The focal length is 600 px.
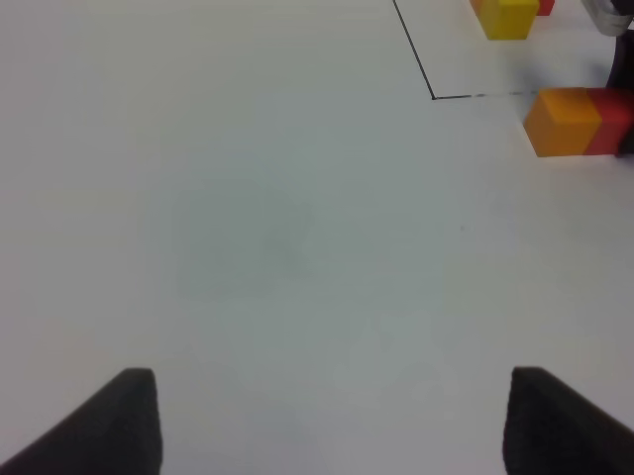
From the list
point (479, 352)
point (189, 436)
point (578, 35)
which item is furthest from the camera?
point (578, 35)

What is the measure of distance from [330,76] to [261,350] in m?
0.281

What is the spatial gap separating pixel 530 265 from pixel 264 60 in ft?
0.993

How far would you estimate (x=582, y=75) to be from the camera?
57.0 centimetres

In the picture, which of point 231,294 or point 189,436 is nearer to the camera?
point 189,436

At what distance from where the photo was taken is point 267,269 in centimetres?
42.6

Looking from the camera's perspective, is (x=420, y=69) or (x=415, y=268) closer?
(x=415, y=268)

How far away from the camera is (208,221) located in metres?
0.450

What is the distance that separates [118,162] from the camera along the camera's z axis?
1.578 ft

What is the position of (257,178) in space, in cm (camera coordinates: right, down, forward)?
(-4.7, -4.5, 47.8)

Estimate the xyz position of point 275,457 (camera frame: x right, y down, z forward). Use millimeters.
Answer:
(-23, 128, 348)

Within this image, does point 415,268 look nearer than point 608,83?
Yes

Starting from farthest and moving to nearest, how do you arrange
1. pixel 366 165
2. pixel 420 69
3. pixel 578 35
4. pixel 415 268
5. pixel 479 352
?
pixel 578 35, pixel 420 69, pixel 366 165, pixel 415 268, pixel 479 352

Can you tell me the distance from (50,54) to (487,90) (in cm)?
40.1

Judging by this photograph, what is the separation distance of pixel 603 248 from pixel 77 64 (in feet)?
1.541

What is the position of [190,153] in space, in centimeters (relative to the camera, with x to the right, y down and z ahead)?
(-10.2, -6.6, 49.1)

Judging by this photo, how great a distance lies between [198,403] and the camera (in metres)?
0.366

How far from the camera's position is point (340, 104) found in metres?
0.534

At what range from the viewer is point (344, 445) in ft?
1.161

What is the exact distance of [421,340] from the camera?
39.7 cm

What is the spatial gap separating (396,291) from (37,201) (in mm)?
275

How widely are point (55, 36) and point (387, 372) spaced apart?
0.443m

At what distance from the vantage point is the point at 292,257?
17.05 inches
